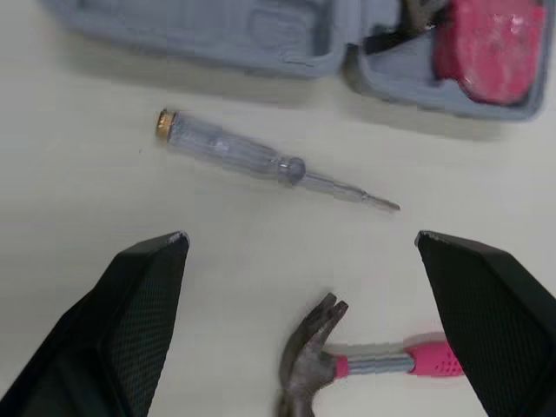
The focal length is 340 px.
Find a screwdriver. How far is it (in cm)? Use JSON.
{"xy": [203, 139], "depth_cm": 15.0}
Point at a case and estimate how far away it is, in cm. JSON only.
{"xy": [298, 38], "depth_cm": 15.3}
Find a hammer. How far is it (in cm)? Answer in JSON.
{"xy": [307, 368], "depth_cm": 16.5}
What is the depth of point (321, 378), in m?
0.169
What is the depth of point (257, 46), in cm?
15.0
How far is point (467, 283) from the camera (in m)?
0.076
